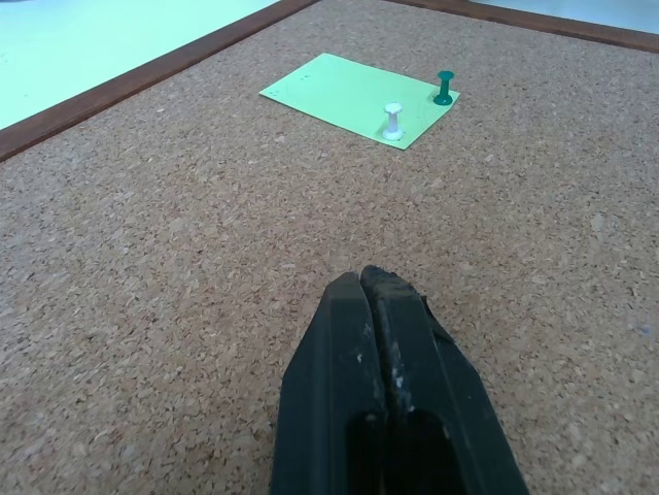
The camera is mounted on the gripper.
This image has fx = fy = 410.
In camera coordinates, the point at column 535, row 215 has a depth of 125 millimetres.
The point at column 284, row 315 appears at a camera distance of 104 millimetres.
The depth of the point at column 434, row 132 is 156 millimetres.
